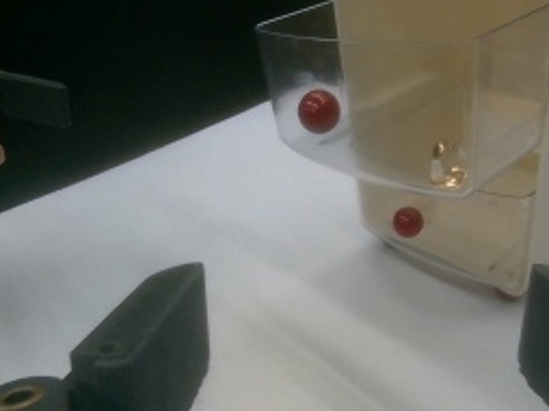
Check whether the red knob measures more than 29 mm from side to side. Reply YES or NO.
NO
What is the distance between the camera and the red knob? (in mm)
186 mm
